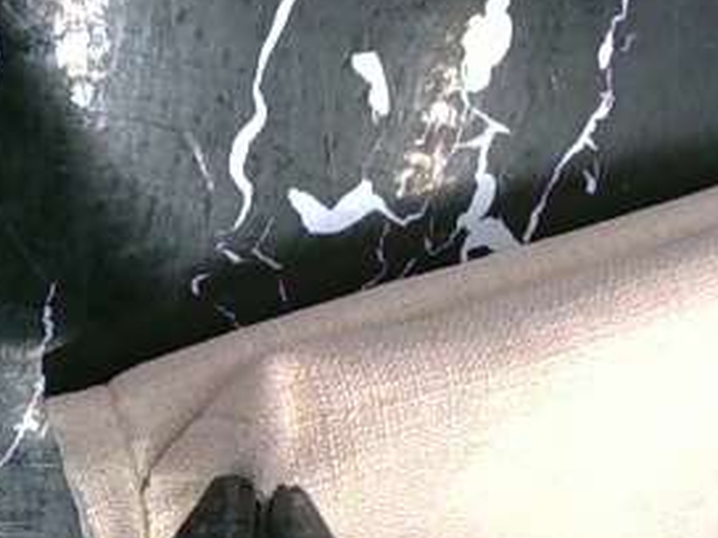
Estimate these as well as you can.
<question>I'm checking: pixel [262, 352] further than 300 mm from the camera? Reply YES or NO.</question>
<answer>NO.</answer>
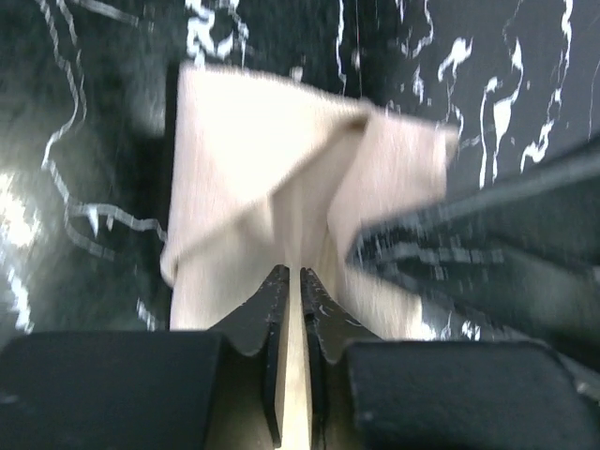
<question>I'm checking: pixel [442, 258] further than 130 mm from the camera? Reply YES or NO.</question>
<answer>NO.</answer>
